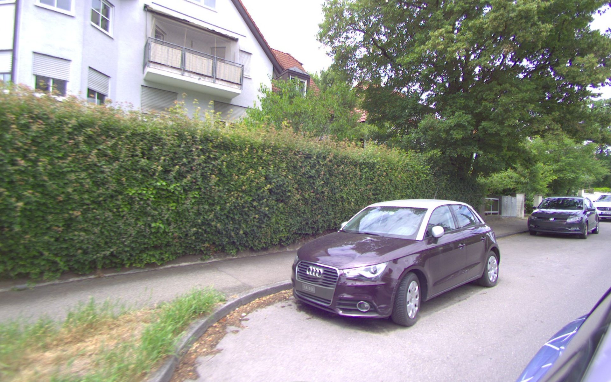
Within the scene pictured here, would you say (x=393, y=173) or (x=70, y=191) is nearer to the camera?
(x=70, y=191)

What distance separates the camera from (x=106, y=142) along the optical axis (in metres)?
4.69

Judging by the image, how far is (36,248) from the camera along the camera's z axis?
430 cm

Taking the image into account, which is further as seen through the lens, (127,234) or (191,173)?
(191,173)

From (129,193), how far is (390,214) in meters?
4.01

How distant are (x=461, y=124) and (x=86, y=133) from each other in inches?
405

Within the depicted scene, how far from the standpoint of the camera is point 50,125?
14.1 ft

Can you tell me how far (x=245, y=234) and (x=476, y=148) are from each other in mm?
8646

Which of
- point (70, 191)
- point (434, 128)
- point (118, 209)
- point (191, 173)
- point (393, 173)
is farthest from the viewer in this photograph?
point (434, 128)

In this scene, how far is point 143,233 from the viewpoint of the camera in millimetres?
5099

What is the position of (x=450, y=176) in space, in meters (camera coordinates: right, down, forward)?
(5.53, -0.38, 11.75)

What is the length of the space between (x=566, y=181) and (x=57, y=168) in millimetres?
28773

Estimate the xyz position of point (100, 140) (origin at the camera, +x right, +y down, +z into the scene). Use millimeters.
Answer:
(-2989, -662, 4692)

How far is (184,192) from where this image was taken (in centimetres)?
548

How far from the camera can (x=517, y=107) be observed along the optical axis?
10100 millimetres

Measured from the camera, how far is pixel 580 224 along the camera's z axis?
10571mm

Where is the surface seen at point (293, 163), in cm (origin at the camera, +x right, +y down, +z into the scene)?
(-17, -52, 706)

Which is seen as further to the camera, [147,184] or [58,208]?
[147,184]

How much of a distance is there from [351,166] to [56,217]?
627cm

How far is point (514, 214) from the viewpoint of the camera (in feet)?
55.7

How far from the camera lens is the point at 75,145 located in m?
4.47

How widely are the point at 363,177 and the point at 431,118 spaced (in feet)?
12.5

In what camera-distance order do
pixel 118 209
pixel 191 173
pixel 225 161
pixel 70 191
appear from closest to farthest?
pixel 70 191
pixel 118 209
pixel 191 173
pixel 225 161
